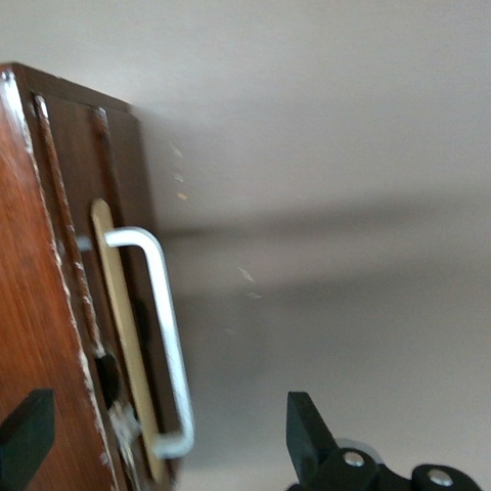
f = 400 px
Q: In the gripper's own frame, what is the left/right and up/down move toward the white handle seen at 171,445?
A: 7 millimeters left, 83 millimeters down.
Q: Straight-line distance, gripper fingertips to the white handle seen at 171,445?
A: 133 millimeters.
